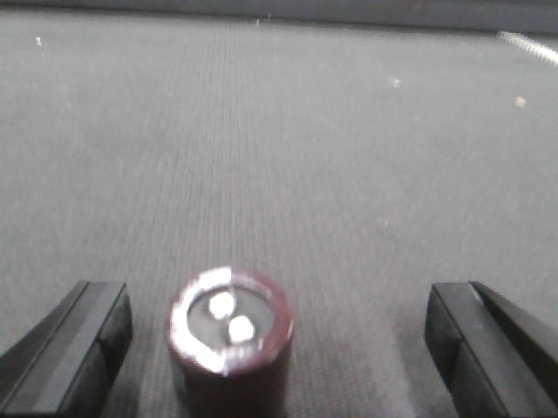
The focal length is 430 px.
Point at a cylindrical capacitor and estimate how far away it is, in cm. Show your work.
Position in the image: (229, 326)
Edge pixels: (168, 342), (290, 342)
Span in the image = 290 − 168 = 122 px
Physical span ≈ 2.7 cm
Depth = focal length × physical span ÷ span in the image = 430 × 2.7 ÷ 122 = 9.5 cm
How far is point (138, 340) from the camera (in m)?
0.14
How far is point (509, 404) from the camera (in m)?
0.07
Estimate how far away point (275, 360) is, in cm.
9.4
